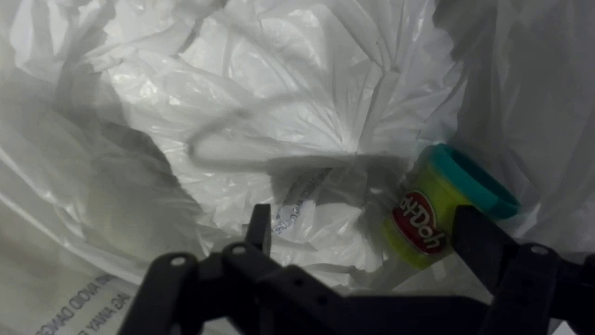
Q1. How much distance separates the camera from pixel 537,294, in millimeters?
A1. approx. 87 millimeters

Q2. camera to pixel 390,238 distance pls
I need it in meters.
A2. approx. 0.181 meters

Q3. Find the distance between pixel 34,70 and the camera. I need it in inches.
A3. approx. 6.1 inches

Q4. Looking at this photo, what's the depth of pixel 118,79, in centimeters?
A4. approx. 16.8 centimeters

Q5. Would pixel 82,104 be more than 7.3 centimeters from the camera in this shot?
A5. yes

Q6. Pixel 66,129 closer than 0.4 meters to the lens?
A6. yes

